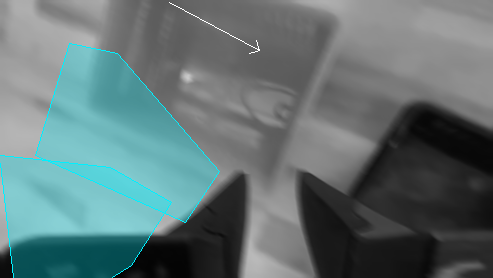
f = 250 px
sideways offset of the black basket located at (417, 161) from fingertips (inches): right by 5
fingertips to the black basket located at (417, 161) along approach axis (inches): 3
